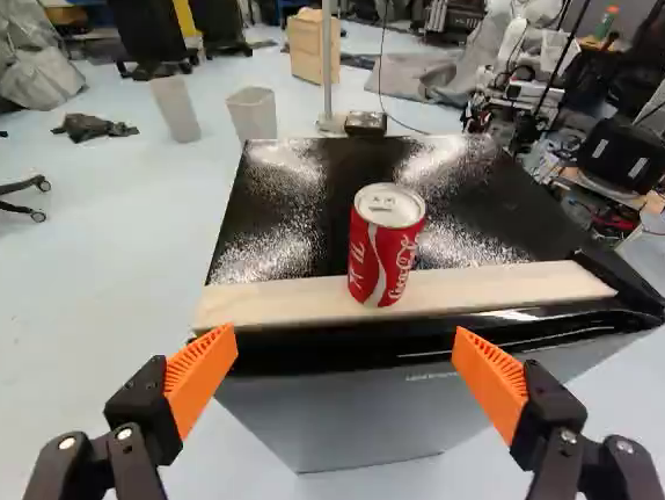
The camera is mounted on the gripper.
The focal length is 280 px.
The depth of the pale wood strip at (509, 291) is 0.28 metres.
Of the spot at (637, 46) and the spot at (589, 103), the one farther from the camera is the spot at (589, 103).
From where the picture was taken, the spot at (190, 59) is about 3.91 metres away.
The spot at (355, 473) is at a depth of 0.77 metres.
